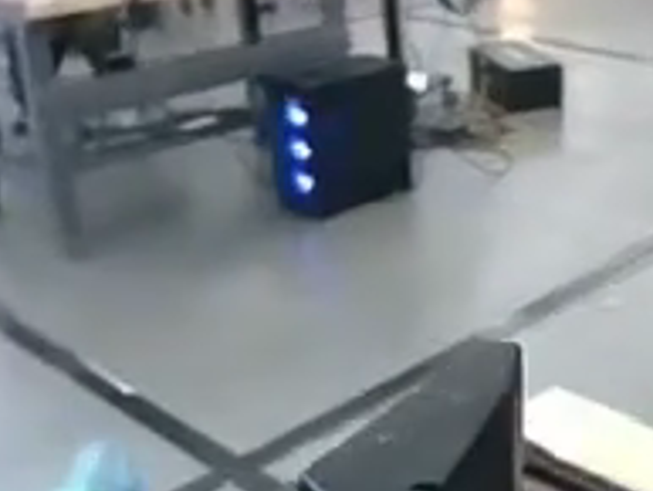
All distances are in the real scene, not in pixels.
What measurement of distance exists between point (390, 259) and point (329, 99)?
62.6cm

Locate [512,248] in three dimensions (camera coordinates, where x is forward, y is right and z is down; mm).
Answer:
(3702, 631, 11)

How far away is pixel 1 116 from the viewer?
4.716 m

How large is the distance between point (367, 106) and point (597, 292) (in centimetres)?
116.3

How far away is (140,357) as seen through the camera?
3290 millimetres

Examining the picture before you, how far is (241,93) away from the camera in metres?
4.704

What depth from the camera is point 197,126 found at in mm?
4536

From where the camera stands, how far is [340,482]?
0.079 meters

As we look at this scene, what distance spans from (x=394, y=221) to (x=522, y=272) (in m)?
0.686

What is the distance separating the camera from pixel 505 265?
3.561m

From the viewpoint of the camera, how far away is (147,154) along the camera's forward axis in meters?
4.536

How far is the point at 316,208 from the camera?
404.9 centimetres

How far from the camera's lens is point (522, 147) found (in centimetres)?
463.2

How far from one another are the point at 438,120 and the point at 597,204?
859 mm

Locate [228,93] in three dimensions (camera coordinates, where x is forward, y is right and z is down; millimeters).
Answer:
(4720, -369, -625)

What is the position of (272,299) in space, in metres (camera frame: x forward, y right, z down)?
(3.556, -0.146, 0.166)
